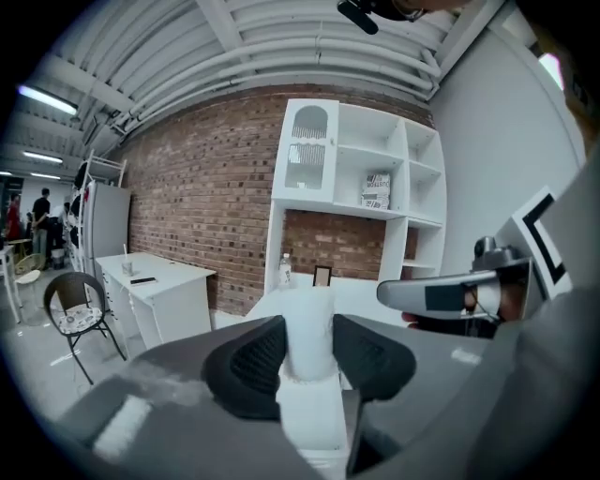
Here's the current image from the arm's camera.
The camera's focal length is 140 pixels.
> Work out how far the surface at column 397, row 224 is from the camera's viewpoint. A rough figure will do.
about 28 inches
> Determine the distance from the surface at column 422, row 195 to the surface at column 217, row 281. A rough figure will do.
about 65 inches
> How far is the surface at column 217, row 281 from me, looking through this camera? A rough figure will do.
about 41 inches
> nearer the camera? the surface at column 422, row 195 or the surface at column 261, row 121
the surface at column 422, row 195
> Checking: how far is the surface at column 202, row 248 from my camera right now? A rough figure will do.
about 40 inches
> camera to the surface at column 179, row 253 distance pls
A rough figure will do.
about 41 inches
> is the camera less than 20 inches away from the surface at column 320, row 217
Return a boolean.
false
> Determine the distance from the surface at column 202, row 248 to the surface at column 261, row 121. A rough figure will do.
about 46 inches
